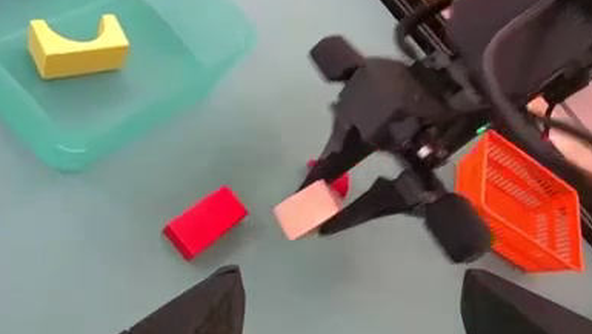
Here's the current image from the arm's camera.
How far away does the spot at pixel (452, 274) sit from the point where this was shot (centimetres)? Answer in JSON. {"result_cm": 49.1}
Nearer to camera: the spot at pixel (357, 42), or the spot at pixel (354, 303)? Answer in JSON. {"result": "spot at pixel (354, 303)"}
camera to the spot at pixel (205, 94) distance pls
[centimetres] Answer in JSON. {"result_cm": 44.3}
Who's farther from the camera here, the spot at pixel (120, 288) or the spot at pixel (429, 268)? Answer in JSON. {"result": "spot at pixel (429, 268)"}
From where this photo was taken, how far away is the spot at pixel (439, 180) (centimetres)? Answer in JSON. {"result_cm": 32.3}
